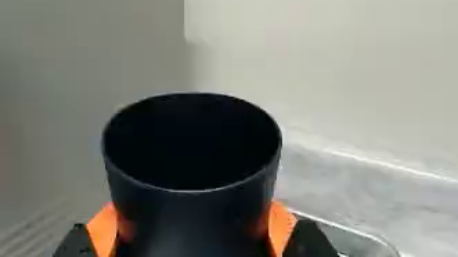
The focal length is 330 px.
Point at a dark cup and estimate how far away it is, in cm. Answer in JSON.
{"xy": [191, 159], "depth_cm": 19.5}
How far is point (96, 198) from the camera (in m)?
0.28
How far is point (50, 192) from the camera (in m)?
0.24
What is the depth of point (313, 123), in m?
0.37
